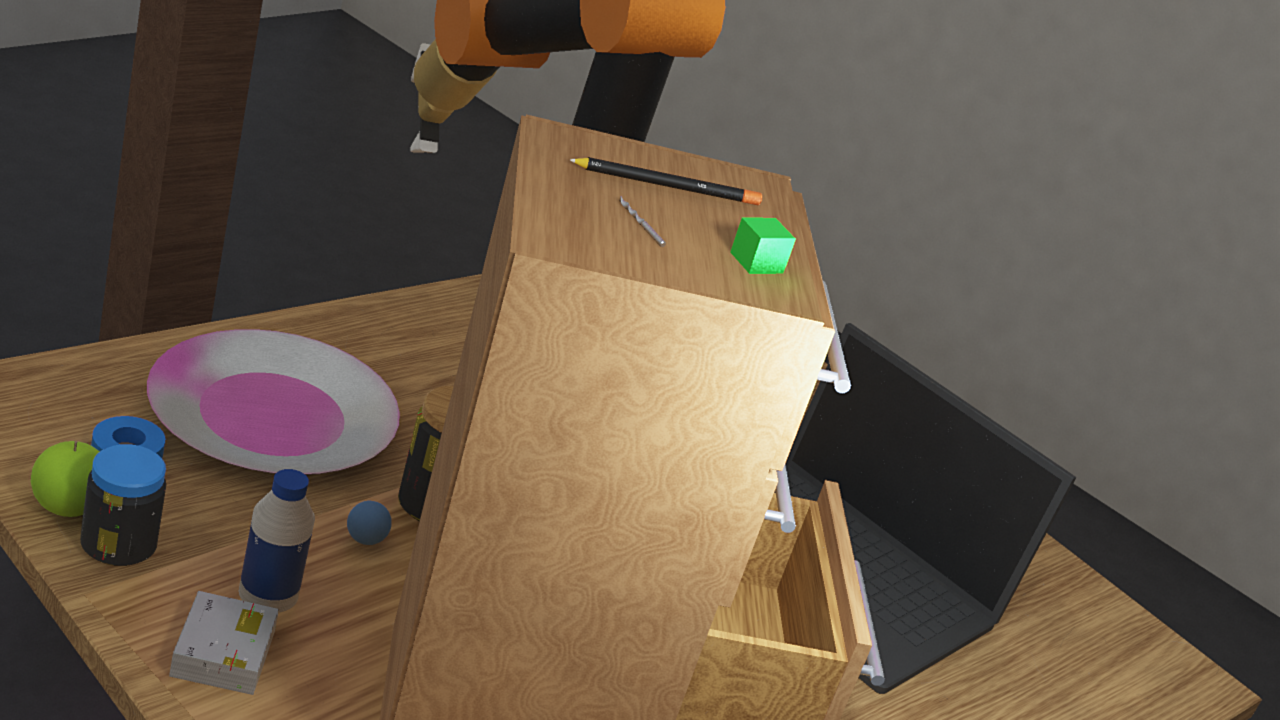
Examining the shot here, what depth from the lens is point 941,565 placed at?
185.3 cm

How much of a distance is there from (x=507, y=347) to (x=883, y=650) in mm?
719

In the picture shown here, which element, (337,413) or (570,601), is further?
(337,413)

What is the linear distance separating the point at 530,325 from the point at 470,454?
0.374 ft

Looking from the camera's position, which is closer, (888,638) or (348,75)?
(888,638)

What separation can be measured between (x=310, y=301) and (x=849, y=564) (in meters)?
2.59

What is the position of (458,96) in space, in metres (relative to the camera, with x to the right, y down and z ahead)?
(-0.198, -0.287, 1.876)

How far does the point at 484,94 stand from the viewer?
4970mm

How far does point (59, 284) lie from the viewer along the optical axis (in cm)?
360.5

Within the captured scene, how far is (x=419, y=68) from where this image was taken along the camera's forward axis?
188.5 centimetres

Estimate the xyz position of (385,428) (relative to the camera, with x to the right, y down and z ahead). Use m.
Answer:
(-0.267, 0.072, 1.810)

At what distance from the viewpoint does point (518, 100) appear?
4888 mm

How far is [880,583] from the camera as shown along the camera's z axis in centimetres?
182.2

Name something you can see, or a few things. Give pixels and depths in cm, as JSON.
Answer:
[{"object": "ball", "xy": [369, 522], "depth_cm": 164.5}, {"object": "bottle", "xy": [278, 543], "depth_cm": 151.3}]

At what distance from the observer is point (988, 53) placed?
12.795 ft

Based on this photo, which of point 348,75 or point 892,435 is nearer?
point 892,435

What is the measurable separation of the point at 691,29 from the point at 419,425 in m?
0.47

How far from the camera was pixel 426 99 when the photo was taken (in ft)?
6.22
